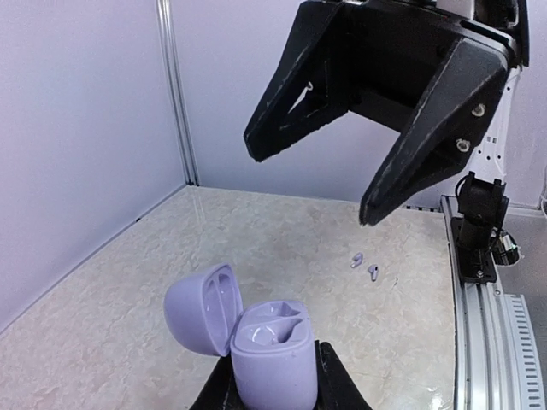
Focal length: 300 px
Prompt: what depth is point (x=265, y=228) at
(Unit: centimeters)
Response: It's about 63.2 centimeters away.

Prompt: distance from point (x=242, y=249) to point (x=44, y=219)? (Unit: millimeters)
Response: 428 millimeters or so.

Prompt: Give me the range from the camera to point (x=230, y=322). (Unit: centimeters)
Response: Estimated at 8.0 centimeters.

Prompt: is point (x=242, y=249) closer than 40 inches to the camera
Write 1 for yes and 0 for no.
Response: 1

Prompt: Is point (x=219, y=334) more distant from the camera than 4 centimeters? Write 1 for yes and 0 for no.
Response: 1

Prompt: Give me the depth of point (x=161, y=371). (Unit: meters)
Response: Roughly 0.336 meters from the viewpoint.

